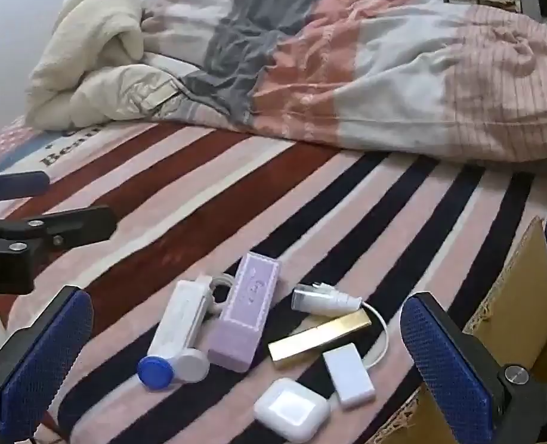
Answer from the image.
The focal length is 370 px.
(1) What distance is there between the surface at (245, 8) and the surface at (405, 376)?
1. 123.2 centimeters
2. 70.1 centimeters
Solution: 2
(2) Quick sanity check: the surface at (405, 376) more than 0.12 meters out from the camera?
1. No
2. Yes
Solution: 2
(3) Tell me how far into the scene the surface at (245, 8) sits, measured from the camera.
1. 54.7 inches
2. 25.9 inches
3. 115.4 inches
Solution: 2
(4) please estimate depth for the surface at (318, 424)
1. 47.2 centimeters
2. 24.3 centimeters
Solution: 2
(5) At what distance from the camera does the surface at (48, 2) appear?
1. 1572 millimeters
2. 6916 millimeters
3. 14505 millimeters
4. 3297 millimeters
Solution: 1
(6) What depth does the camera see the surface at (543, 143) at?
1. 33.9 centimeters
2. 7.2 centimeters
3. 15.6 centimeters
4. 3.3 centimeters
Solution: 1
